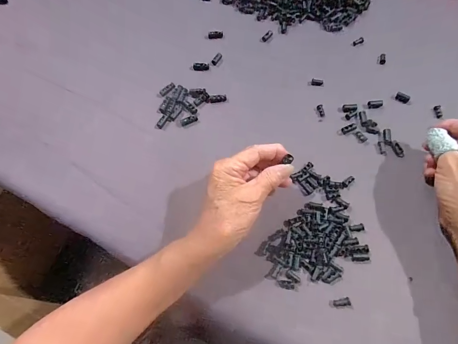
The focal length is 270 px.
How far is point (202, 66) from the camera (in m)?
0.420
